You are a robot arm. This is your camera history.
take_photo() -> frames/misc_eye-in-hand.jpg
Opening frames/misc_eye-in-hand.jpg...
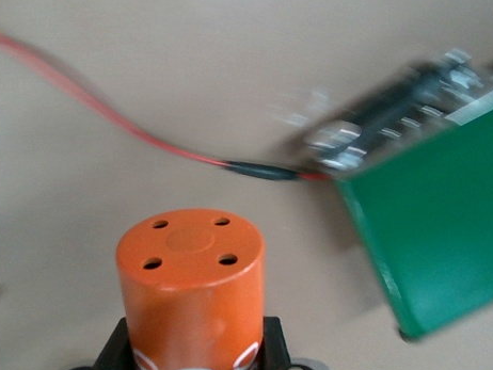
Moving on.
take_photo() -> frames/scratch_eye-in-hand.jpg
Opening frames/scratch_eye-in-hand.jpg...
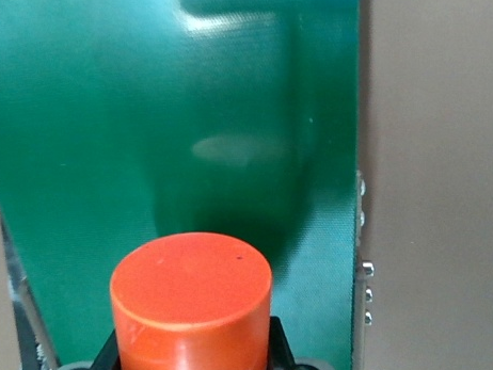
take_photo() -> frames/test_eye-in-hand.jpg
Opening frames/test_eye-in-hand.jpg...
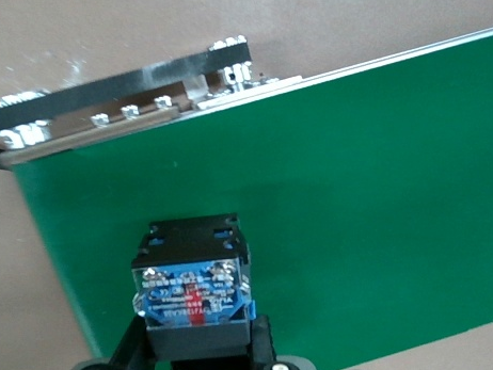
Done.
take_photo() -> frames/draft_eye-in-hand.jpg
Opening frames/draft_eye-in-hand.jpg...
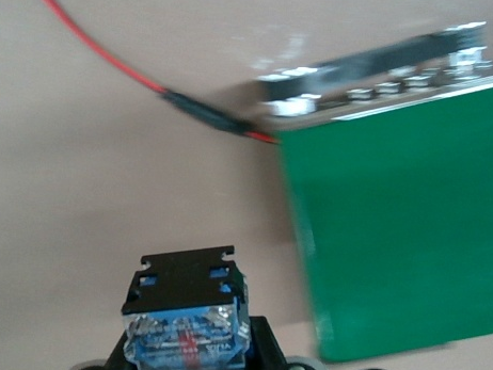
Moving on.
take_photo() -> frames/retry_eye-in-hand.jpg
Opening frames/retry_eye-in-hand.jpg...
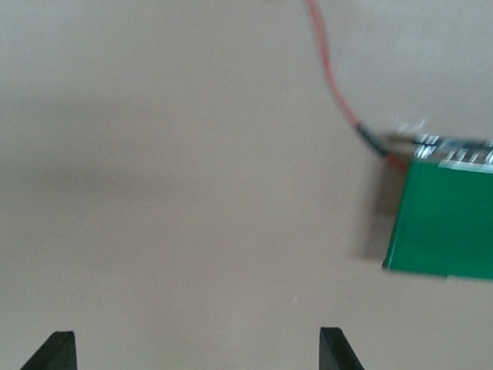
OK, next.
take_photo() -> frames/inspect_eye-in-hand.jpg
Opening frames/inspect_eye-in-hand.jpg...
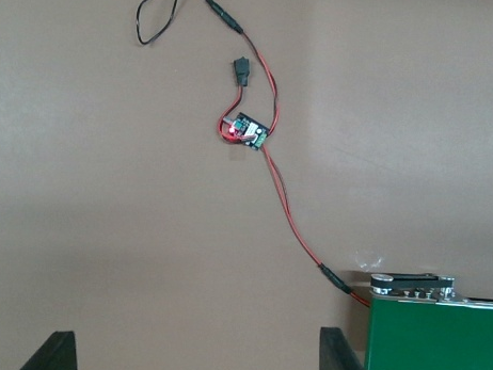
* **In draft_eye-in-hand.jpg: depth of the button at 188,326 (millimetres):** 115
